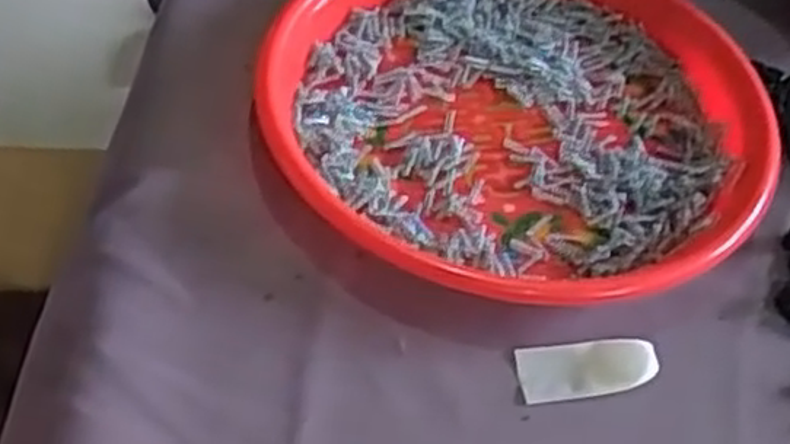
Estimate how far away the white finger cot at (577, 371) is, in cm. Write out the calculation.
Endpoints: (516, 378), (658, 361)
Physical span ≈ 5.9 cm
Apparent span = √((658 - 516)² + (378 - 361)²) = 143 px
Focal length ≈ 1010 px
Depth = focal length · physical span / apparent span = 1010 · 5.9 / 143 = 41.7 cm
